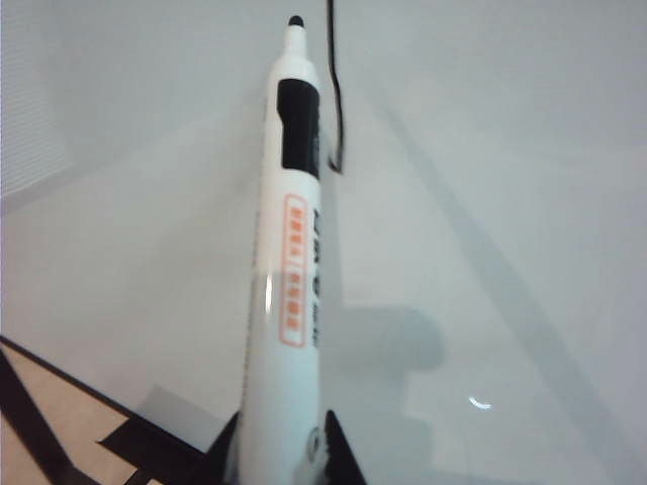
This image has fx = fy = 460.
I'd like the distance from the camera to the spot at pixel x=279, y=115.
Approx. 4.3 inches
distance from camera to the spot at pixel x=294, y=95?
Approx. 4.4 inches
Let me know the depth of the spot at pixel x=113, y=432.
Approx. 17.9 inches
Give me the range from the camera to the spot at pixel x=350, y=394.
Approx. 10.4 inches
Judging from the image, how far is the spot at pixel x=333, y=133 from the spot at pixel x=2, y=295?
Approx. 18.1 inches
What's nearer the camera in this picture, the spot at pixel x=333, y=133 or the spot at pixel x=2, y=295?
The spot at pixel x=333, y=133
